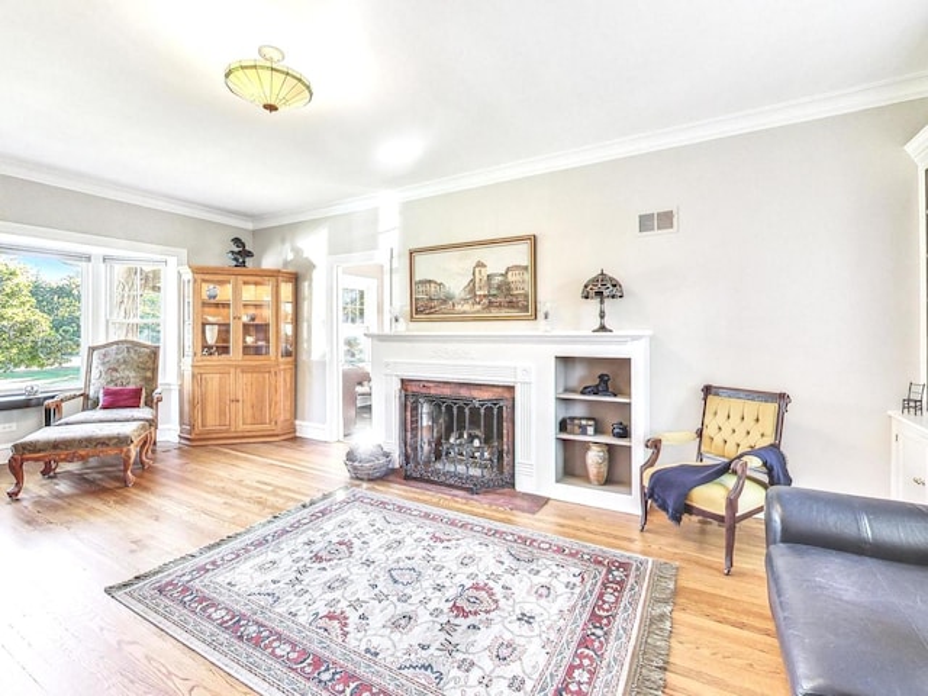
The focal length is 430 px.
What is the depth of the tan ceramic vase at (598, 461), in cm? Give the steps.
Endpoints: (597, 443), (595, 485)
Physical size ≈ 33.2 cm
Size in the image = √((597 - 595)² + (485 - 443)²) = 42 px
Distance from the camera = focal length × physical size / size in the image = 430 × 33.2 / 42 = 339.9 cm
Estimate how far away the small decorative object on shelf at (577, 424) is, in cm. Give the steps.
Endpoints: (559, 425), (596, 426)
Physical size ≈ 30.2 cm
Size in the image = √((596 - 559)² + (426 - 425)²) = 37 px
Distance from the camera = focal length × physical size / size in the image = 430 × 30.2 / 37 = 351.0 cm
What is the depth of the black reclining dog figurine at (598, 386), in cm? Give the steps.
Endpoints: (579, 392), (615, 392)
Physical size ≈ 28.1 cm
Size in the image = 615 - 579 = 36 px
Distance from the camera = focal length × physical size / size in the image = 430 × 28.1 / 36 = 335.6 cm
